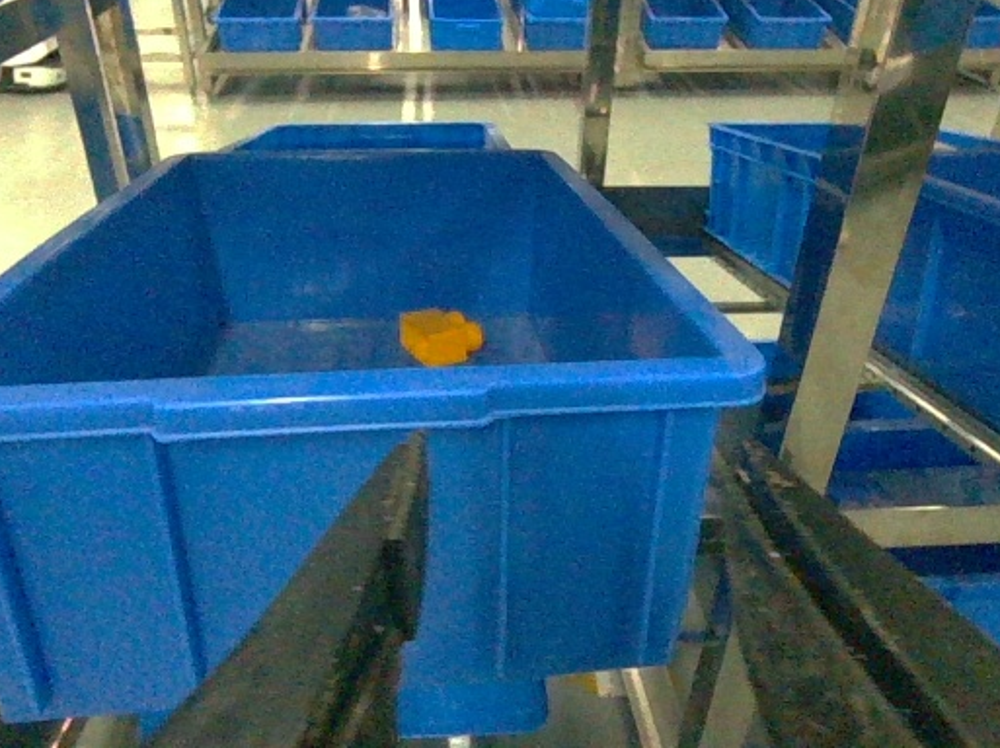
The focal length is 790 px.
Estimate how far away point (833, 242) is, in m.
0.414
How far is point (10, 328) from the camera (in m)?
0.377
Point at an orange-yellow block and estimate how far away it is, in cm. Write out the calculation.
Position in the image: (441, 337)
Edges: (400, 337), (484, 337)
Size in the image = 484 - 400 = 84 px
Physical size ≈ 7.6 cm
Distance = focal length * physical size / size in the image = 790 * 7.6 / 84 = 71.5 cm
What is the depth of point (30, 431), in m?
0.279
